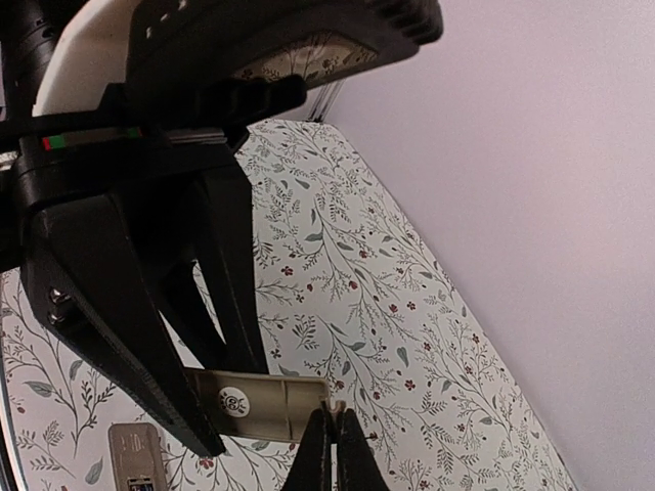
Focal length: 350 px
Is the surface at (x=507, y=259) nearer the camera than the surface at (x=151, y=78), or is it the reverse?
(A) the surface at (x=507, y=259)
(B) the surface at (x=151, y=78)
B

In terms of distance to the camera, which is greater: the surface at (x=110, y=252) or the surface at (x=489, y=367)?
(A) the surface at (x=489, y=367)
(B) the surface at (x=110, y=252)
A

Can you tell how far the surface at (x=444, y=318) is from the camera?
(A) 0.570 meters
(B) 0.368 meters
(C) 0.884 meters
(D) 1.372 meters
A

How much is the distance from the surface at (x=507, y=259) to the surface at (x=444, y=318)?
(A) 0.035 meters
(B) 0.156 meters
(C) 0.073 meters
(D) 0.016 meters
B

In three-dimensional space, how far apart are the surface at (x=151, y=78) and the surface at (x=489, y=367)?
(A) 0.630 meters
(B) 2.229 meters
(C) 1.185 meters
A

Does the gap between the lens and the surface at (x=328, y=419) exceed 0.04 meters?
(A) No
(B) Yes
B

Distance of the surface at (x=63, y=414) from the lens?
(A) 0.167 meters
(B) 0.241 meters
B

